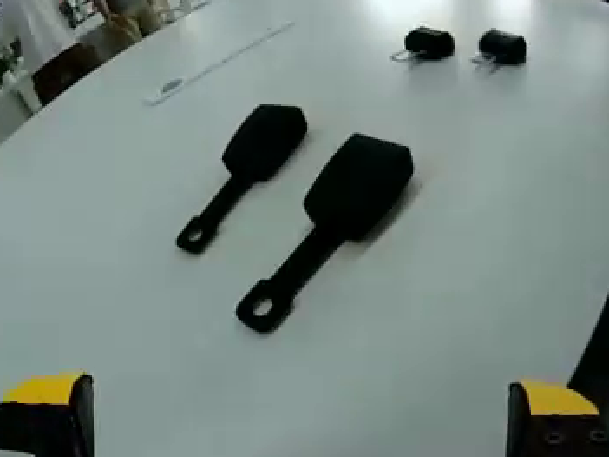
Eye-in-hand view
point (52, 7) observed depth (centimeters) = 141.7
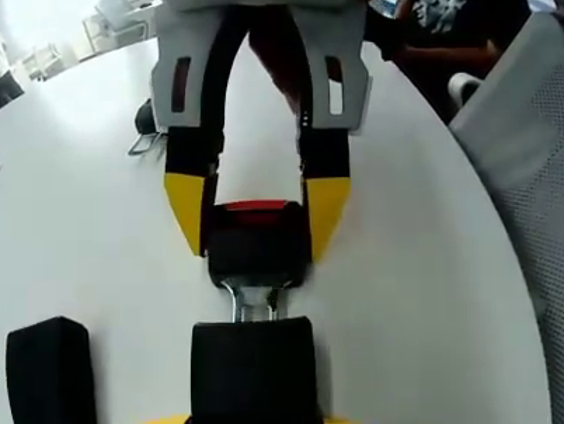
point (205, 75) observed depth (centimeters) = 13.0
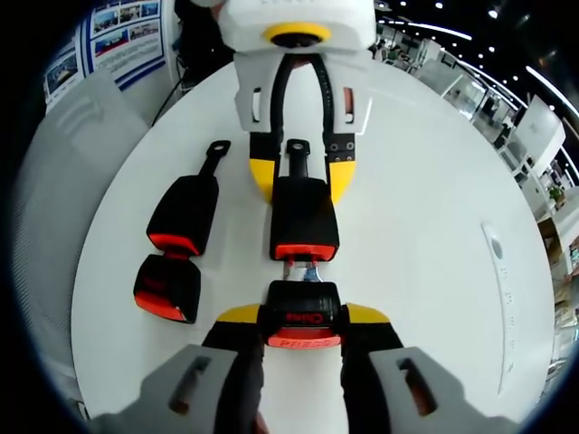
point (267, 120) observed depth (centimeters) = 12.5
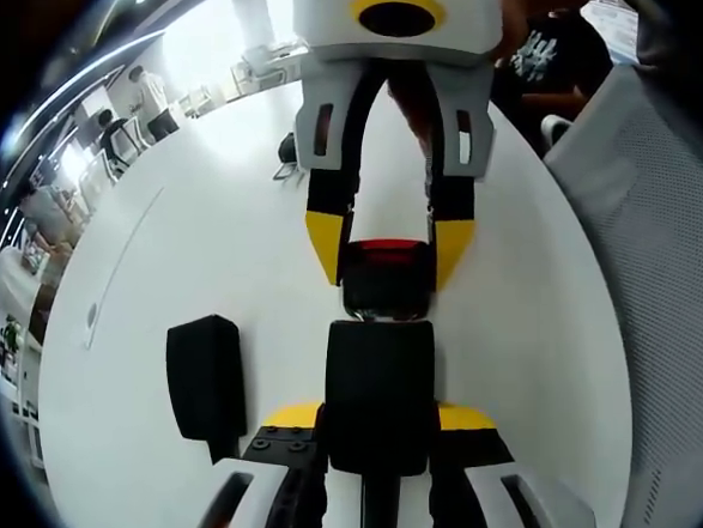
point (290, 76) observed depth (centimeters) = 198.9
